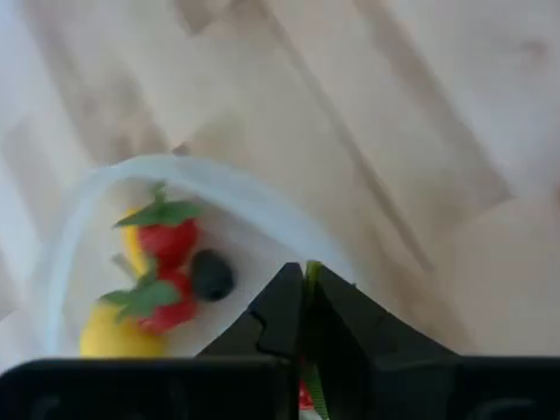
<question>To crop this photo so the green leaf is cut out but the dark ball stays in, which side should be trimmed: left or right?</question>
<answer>right</answer>
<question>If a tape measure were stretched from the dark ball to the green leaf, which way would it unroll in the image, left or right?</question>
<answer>right</answer>
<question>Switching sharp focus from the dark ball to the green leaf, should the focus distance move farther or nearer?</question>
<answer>nearer</answer>
